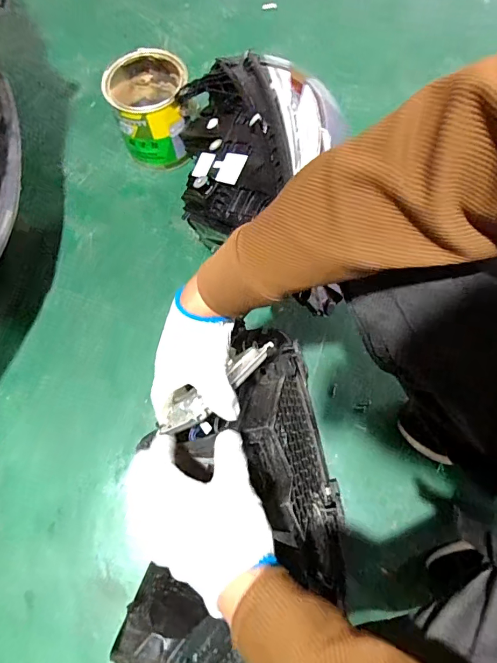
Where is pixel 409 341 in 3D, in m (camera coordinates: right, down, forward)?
(0.150, 0.010, 0.392)

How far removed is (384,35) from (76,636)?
1318mm

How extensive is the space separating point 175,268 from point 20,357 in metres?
0.321

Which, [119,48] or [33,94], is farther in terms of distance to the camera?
[119,48]

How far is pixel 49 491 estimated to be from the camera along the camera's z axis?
27.06 inches

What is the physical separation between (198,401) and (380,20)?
40.78 inches

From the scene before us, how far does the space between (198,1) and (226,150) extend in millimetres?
640

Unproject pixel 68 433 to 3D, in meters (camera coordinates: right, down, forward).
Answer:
(-0.305, 0.173, 0.713)

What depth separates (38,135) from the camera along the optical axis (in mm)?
907

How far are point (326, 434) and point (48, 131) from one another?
33.64 inches

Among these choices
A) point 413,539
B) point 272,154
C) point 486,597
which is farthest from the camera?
point 413,539

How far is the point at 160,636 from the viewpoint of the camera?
0.398 m

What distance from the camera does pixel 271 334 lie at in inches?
26.53

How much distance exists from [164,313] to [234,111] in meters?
0.364

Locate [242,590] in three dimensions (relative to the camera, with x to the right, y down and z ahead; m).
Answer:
(-0.005, 0.190, 0.309)

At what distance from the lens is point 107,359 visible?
2.465 ft

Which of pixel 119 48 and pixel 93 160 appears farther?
pixel 119 48

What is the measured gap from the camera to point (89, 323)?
2.542ft

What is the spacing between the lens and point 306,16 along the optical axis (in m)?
0.996

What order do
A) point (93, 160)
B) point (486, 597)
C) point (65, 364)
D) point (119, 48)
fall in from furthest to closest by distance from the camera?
point (119, 48)
point (93, 160)
point (65, 364)
point (486, 597)

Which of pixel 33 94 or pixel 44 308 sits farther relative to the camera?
pixel 33 94

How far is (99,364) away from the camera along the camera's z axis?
0.750 m

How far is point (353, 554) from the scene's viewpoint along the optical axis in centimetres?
64.5
